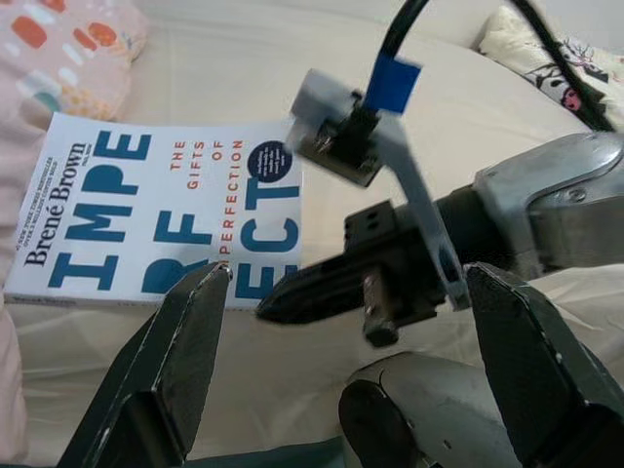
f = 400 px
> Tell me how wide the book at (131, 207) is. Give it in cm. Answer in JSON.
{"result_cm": 19.3}
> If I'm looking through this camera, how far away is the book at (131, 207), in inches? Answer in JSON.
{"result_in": 11.5}
